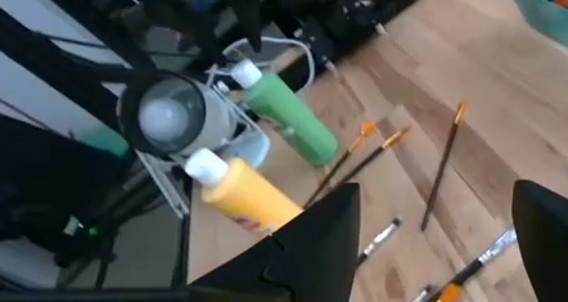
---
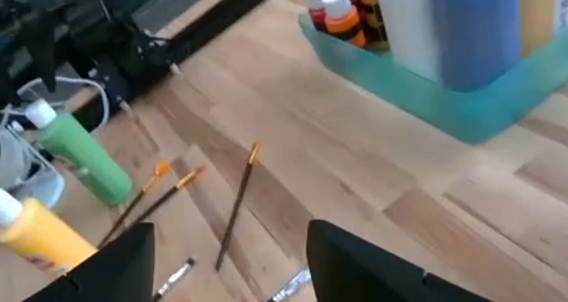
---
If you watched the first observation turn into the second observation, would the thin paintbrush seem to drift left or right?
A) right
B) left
B)

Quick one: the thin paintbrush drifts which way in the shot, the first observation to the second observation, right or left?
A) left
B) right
A)

